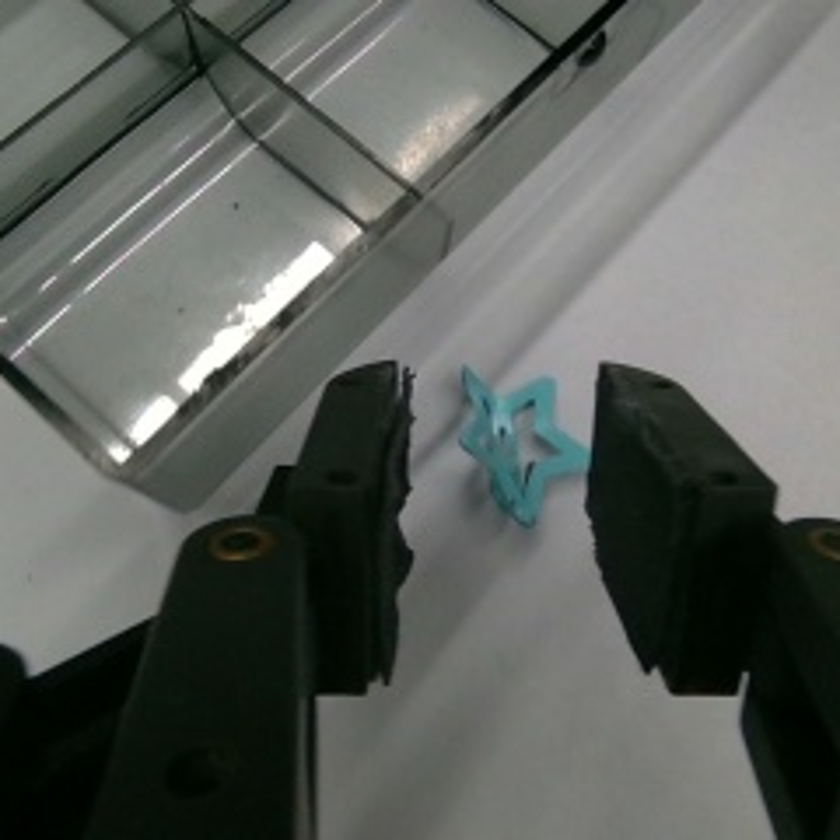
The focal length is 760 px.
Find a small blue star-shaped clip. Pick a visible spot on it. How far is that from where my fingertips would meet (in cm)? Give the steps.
Where the fingertips would meet: pixel (512, 434), depth: about 11.2 cm
Small blue star-shaped clip: pixel (488, 439), depth: about 13.7 cm
Forward = object depth - fingertip depth = 13.7 - 11.2 = 2.5 cm
Right of the fingertips: about -0.2 cm
Down from the fingertips: about 0.1 cm
Straight-line distance = sqrt(forward^2 + right^2 + down^2) = sqrt(2.5^2 + (-0.2)^2 + 0.1^2) = 2.5 cm
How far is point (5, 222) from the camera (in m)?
0.14
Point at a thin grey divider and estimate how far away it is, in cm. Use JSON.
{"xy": [323, 155], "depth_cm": 13.6}
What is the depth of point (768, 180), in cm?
15.8
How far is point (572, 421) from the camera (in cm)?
14.1
